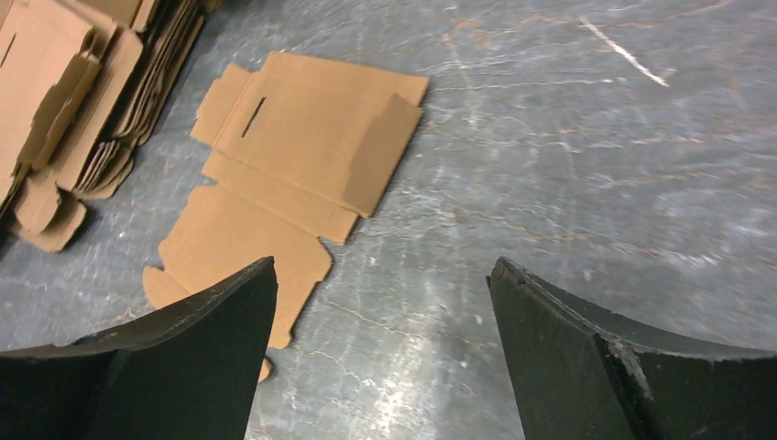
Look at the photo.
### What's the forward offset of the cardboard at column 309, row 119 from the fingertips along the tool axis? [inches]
about 7.0 in

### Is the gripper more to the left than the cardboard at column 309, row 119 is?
no

